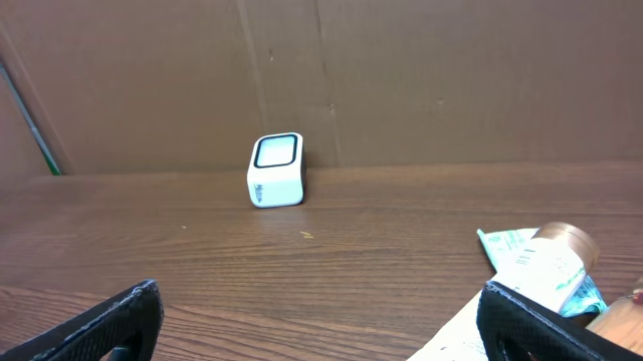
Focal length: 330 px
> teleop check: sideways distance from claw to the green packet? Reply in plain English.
Best guess: 19.9 cm right.
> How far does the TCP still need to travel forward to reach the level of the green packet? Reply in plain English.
Estimated 22.0 cm.
